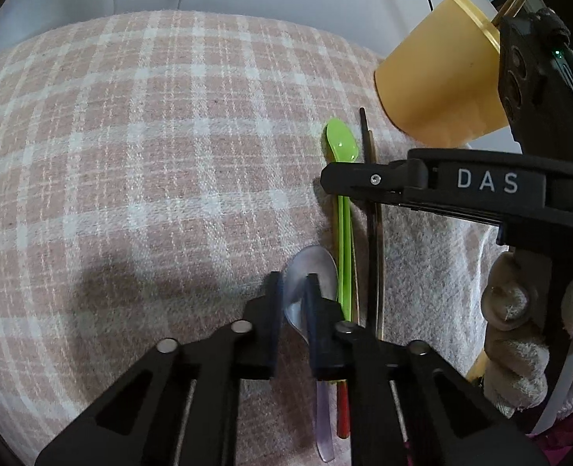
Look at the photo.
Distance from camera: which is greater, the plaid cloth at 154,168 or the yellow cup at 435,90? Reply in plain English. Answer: The yellow cup is the farther one.
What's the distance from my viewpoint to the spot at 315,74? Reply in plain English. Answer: It's roughly 0.149 m from the lens.
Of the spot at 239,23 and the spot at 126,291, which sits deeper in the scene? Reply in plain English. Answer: It would be the spot at 239,23.
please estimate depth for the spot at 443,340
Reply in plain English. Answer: It's roughly 0.157 m from the lens.
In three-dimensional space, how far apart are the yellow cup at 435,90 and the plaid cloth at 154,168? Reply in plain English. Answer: ~0.200 m
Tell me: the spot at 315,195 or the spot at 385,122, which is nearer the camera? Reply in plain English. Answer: The spot at 315,195 is closer to the camera.
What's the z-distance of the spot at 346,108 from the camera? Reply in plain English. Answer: Maybe 0.155 m.
